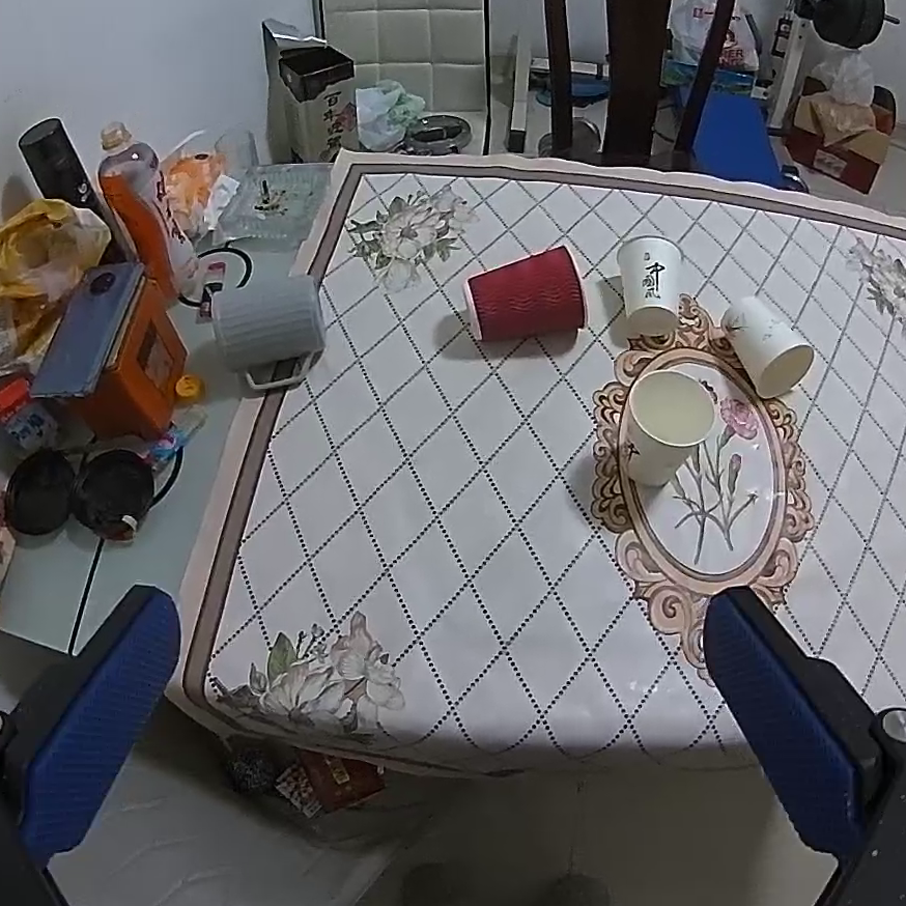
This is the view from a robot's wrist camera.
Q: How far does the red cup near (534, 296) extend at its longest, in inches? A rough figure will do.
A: Roughly 4 inches at its longest.
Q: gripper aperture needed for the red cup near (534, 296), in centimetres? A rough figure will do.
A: Something like 7 centimetres.
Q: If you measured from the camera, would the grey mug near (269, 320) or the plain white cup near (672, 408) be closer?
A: It's the plain white cup.
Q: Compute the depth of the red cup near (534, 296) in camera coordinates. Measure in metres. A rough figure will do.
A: It's roughly 0.59 metres from the lens.
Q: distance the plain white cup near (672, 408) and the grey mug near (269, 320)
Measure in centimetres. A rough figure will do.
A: Best guess: 37 centimetres.
